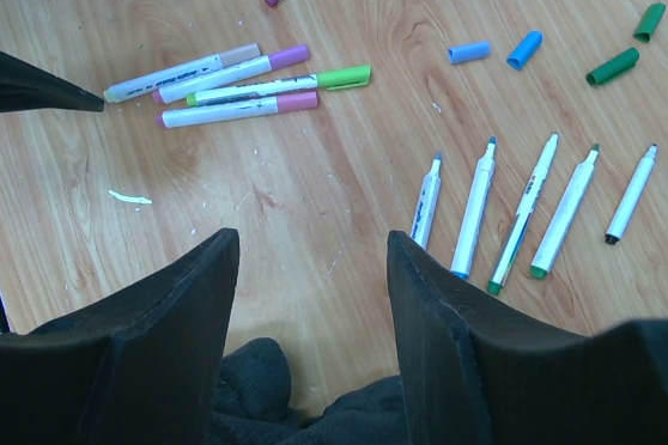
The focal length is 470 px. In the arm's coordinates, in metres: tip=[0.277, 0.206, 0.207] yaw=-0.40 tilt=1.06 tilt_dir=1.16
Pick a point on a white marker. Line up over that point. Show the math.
White marker: pixel (563, 219)
Where the gripper would land: (314, 260)
Gap right in the image ≈ 0.179 m
Gap up in the image ≈ 0.029 m
Image right, in the arm's axes = (cos(yaw), sin(yaw)) = (cos(-0.40), sin(-0.40)) = (0.921, -0.389)
Image up, in the arm's axes = (-sin(yaw), cos(yaw)) = (0.389, 0.921)
Move = gap right × image right + gap up × image up = 0.179 × (0.921, -0.389) + 0.029 × (0.389, 0.921) = (0.176, -0.043) m
Target = tip + move = (0.277, 0.206) + (0.176, -0.043) = (0.453, 0.163) m
Length of the move = √(0.176² + (-0.043)²) = 0.181 m
Lined up before moving (within 0.02 m)? 0.181 ≥ 0.02, so no
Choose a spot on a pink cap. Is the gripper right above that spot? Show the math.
Pink cap: pixel (299, 101)
Where the gripper would land: (314, 260)
Gap right in the image ≈ -0.012 m
Gap up in the image ≈ 0.118 m
Image right, in the arm's axes = (cos(yaw), sin(yaw)) = (cos(-0.40), sin(-0.40)) = (0.921, -0.389)
Image up, in the arm's axes = (-sin(yaw), cos(yaw)) = (0.389, 0.921)
Move = gap right × image right + gap up × image up = -0.012 × (0.921, -0.389) + 0.118 × (0.389, 0.921) = (0.035, 0.113) m
Target = tip + move = (0.277, 0.206) + (0.035, 0.113) = (0.312, 0.319) m
Length of the move = √(0.035² + 0.113²) = 0.118 m
Lined up (within 0.02 m)? 0.118 ≥ 0.02, so no
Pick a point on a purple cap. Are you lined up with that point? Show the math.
Purple cap: pixel (293, 55)
Where the gripper would land: (314, 260)
Gap right in the image ≈ -0.017 m
Gap up in the image ≈ 0.154 m
Image right, in the arm's axes = (cos(yaw), sin(yaw)) = (cos(-0.40), sin(-0.40)) = (0.921, -0.389)
Image up, in the arm's axes = (-sin(yaw), cos(yaw)) = (0.389, 0.921)
Move = gap right × image right + gap up × image up = -0.017 × (0.921, -0.389) + 0.154 × (0.389, 0.921) = (0.044, 0.148) m
Target = tip + move = (0.277, 0.206) + (0.044, 0.148) = (0.321, 0.354) m
Length of the move = √(0.044² + 0.148²) = 0.154 m
Lined up (within 0.02 m)? 0.154 ≥ 0.02, so no
